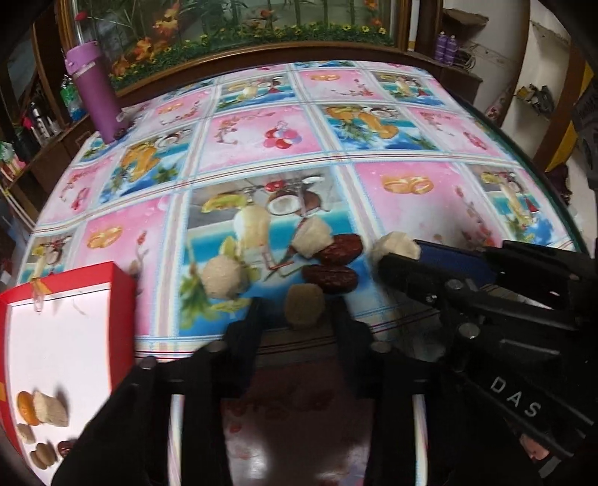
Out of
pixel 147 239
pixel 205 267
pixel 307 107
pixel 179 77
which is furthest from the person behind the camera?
pixel 179 77

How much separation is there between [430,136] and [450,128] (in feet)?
0.25

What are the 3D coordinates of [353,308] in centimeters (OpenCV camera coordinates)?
(3.3, 3.5, 12.5)

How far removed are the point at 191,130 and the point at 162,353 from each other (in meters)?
0.27

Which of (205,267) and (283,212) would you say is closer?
(205,267)

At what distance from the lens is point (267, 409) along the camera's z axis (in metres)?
0.10

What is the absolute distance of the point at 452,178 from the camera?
185 millimetres

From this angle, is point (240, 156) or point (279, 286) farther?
point (240, 156)

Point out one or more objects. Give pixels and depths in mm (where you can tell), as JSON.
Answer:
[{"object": "wooden-framed glass cabinet", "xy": [260, 40]}, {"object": "tall purple bottle", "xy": [95, 97]}, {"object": "red box", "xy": [123, 298], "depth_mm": 115}, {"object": "patterned tablecloth", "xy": [410, 150], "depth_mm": 209}, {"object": "tan fruit chunk", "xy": [303, 309], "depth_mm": 113}]

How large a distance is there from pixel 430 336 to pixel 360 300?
0.05 m

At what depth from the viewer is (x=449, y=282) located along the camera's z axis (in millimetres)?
78

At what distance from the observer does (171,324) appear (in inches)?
4.81

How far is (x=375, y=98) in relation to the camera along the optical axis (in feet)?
0.95

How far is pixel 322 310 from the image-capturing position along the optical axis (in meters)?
0.11

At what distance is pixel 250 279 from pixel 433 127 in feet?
1.00

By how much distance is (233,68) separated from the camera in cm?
81.9

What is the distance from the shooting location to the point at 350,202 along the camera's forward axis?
16.8cm

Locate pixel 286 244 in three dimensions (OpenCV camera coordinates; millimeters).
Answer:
(-6, -1, 150)
